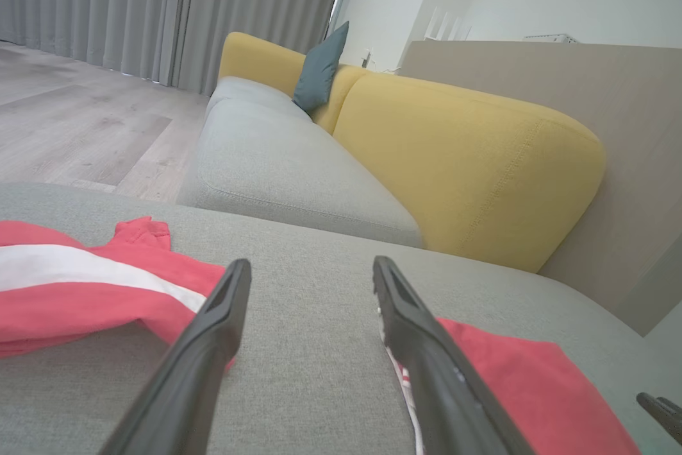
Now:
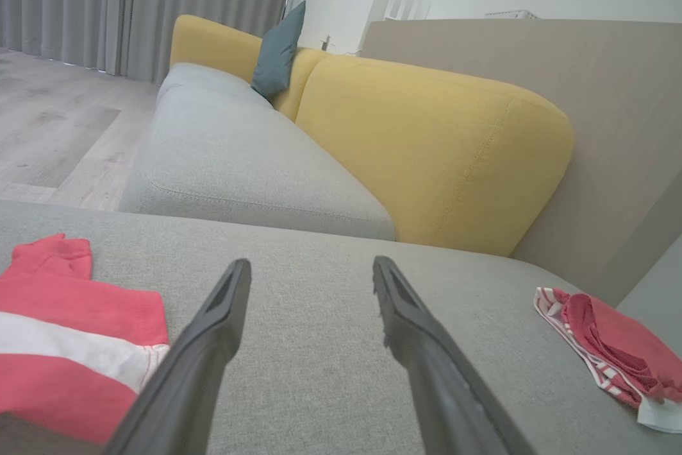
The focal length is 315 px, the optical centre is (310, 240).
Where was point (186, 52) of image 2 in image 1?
[234, 67]
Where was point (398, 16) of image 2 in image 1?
[438, 36]
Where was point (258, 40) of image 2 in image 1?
[302, 57]
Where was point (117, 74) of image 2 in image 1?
[169, 85]
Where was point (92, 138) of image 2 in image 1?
[146, 143]
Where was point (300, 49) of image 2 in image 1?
[341, 66]
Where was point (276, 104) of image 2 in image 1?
[315, 118]
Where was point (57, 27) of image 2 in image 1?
[119, 41]
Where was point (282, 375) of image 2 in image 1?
[315, 337]
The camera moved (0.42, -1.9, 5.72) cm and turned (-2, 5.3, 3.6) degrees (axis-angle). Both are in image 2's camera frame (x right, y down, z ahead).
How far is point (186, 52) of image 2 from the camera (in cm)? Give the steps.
Same point in image 1: (234, 67)
Lens distortion: small
With the camera's turn undone = (234, 67) rotated by (2, -5.3, -3.6) degrees = (189, 53)
Shift in x = 189 − 186 = 3 px, too small to triangulate
Depth ≈ 238.6 cm
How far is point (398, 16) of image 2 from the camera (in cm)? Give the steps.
Same point in image 1: (438, 36)
Lens distortion: small
With the camera's turn undone = (438, 36) rotated by (2, -5.3, -3.6) degrees = (395, 20)
Shift in y = 20 − 16 = 4 px, too small to triangulate
Depth ≈ 160.6 cm
